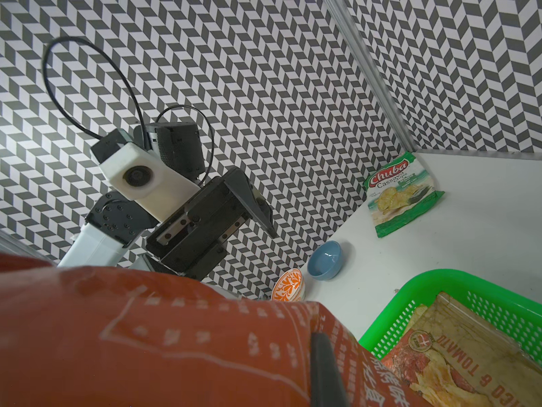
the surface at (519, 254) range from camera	32.5cm.
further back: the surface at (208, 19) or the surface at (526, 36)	The surface at (208, 19).
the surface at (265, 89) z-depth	63.6cm.
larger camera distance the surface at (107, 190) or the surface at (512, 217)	The surface at (107, 190).
